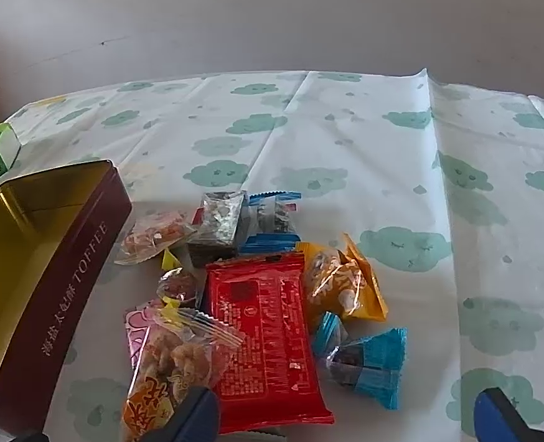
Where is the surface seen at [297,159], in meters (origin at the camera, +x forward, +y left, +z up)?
(0.368, -0.024, 0.060)

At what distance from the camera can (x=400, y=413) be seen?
0.575 feet

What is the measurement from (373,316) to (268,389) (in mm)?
70

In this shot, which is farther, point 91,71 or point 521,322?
point 91,71

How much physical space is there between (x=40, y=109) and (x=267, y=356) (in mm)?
802

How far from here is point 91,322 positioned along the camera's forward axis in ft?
0.843

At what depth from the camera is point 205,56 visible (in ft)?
4.151

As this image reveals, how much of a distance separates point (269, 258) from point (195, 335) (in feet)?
0.259

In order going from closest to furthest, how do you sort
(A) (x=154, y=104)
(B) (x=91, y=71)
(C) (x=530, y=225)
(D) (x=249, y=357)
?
1. (D) (x=249, y=357)
2. (C) (x=530, y=225)
3. (A) (x=154, y=104)
4. (B) (x=91, y=71)

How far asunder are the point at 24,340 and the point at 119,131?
1.174 feet

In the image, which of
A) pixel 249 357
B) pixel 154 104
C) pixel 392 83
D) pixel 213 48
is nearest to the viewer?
pixel 249 357

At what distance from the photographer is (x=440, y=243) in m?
0.263

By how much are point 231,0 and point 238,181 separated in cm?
103.6

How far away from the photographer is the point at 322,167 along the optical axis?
0.355 metres

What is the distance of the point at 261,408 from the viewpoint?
16.6 centimetres

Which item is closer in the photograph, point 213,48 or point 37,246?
point 37,246

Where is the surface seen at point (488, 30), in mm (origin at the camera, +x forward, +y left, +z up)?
(913, -602, 607)

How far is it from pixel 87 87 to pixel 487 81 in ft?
5.088

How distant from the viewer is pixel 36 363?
205 mm

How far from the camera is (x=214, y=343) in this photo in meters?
0.175

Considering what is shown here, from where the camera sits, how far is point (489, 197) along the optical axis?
298 mm

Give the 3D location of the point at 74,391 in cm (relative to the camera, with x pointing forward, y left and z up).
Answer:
(21.5, 13.9, -10.5)
